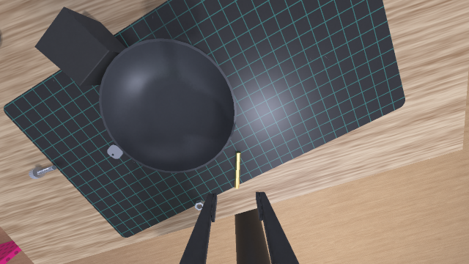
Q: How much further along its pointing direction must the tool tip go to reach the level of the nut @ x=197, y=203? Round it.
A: 0.14 meters more.
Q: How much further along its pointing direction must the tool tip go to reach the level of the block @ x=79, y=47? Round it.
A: 0.10 meters more.
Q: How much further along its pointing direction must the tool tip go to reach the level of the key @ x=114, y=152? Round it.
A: 0.15 meters more.
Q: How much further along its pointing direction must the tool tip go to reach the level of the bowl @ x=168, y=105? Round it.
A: 0.15 meters more.
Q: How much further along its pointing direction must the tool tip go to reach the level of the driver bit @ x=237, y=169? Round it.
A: 0.15 meters more.
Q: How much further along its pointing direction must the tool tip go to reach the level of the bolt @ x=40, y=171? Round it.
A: 0.14 meters more.
